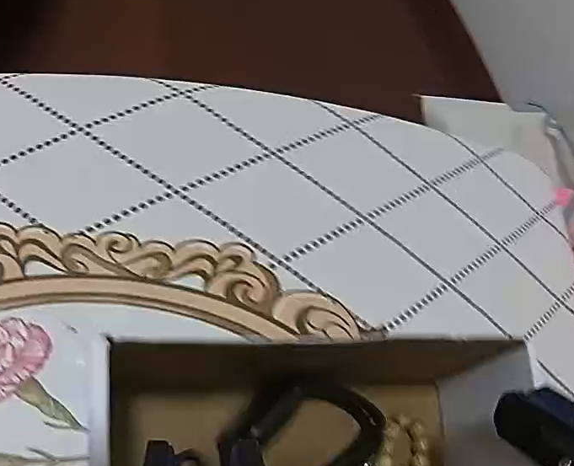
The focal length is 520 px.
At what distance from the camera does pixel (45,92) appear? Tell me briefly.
0.262 meters or so.
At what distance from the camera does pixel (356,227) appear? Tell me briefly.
0.290 meters or so.
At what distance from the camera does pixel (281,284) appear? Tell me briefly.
0.257 meters or so.
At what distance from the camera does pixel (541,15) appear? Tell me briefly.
0.944 meters or so.
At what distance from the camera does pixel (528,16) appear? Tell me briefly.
0.983 meters or so.
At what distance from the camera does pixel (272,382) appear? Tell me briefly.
0.211 meters or so.
